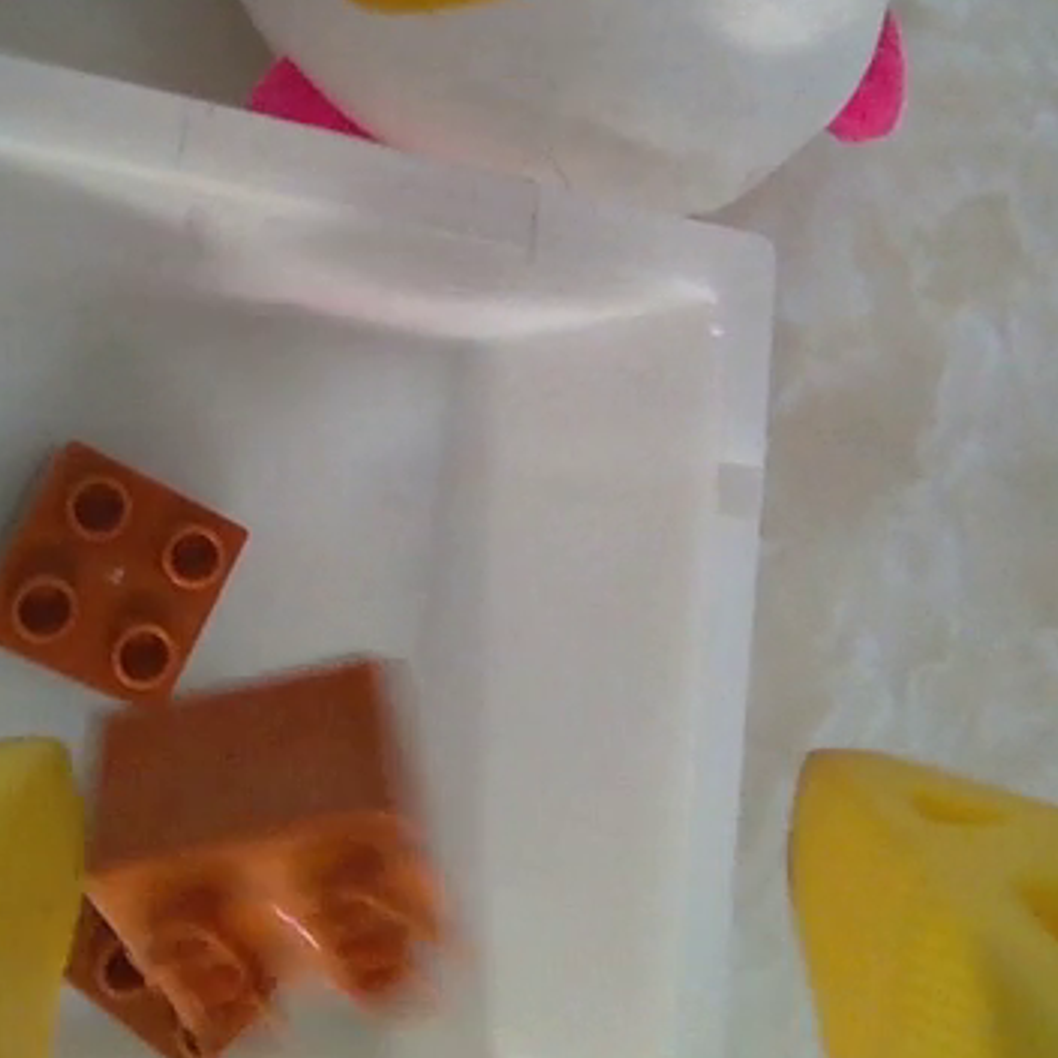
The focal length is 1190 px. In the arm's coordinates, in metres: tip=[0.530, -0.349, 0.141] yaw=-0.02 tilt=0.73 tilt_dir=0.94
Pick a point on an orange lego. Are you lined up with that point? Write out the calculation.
Orange lego: pixel (100, 972)
Going straight down, the gripper lands at: (312, 746)
Gap right in the image ≈ -0.005 m
Gap up in the image ≈ -0.043 m
Image right, in the arm's axes = (cos(yaw), sin(yaw)) = (cos(-0.02), sin(-0.02)) = (1.000, -0.020)
Image up, in the arm's axes = (-sin(yaw), cos(yaw)) = (0.020, 1.000)
Move = gap right · image right + gap up · image up = -0.005 · (1.000, -0.020) + (-0.043) · (0.020, 1.000) = (-0.006, -0.043) m
Target = tip + move = (0.530, -0.349) + (-0.006, -0.043) = (0.524, -0.392) m
Length of the move = √((-0.006)² + (-0.043)²) = 0.043 m
Lined up (within 0.02 m)? 0.043 ≥ 0.02, so no
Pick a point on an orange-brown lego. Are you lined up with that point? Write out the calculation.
Orange-brown lego: pixel (106, 581)
Going straight down, the gripper lands at: (312, 746)
Gap right in the image ≈ -0.006 m
Gap up in the image ≈ 0.012 m
Image right, in the arm's axes = (cos(yaw), sin(yaw)) = (cos(-0.02), sin(-0.02)) = (1.000, -0.020)
Image up, in the arm's axes = (-sin(yaw), cos(yaw)) = (0.020, 1.000)
Move = gap right · image right + gap up · image up = -0.006 · (1.000, -0.020) + 0.012 · (0.020, 1.000) = (-0.006, 0.012) m
Target = tip + move = (0.530, -0.349) + (-0.006, 0.012) = (0.524, -0.337) m
Length of the move = √((-0.006)² + 0.012²) = 0.013 m
Lined up (within 0.02 m)? 0.013 < 0.02, so yes
